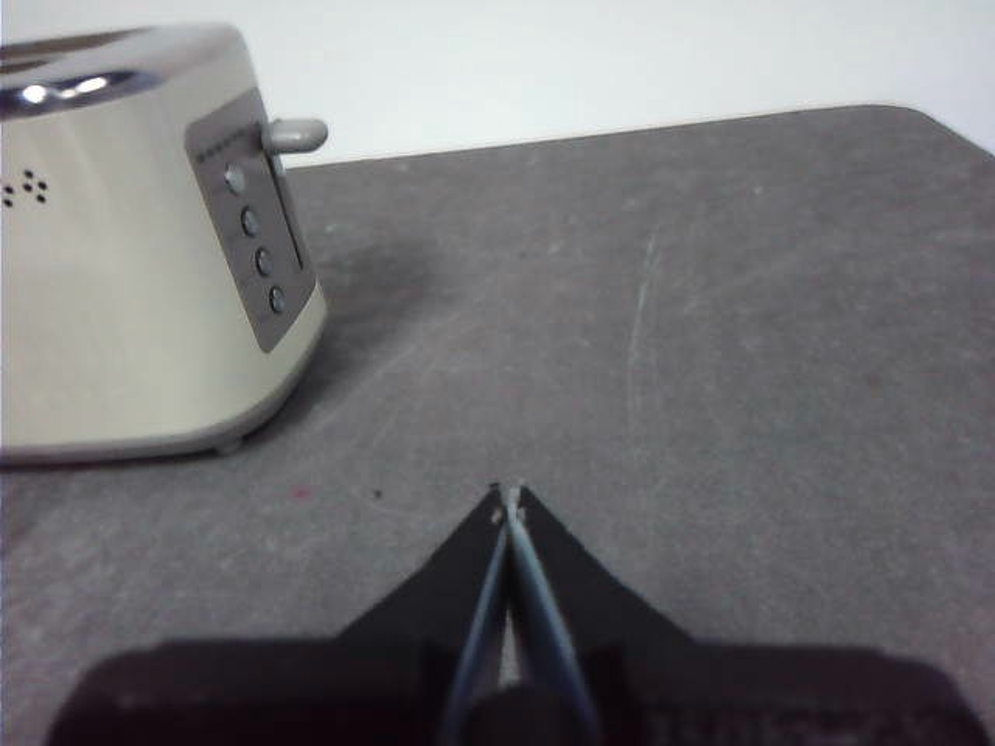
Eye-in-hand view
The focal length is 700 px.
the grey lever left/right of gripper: Left
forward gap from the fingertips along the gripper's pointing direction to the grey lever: 0.256 metres
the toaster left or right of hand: Left
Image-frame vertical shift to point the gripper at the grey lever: Up
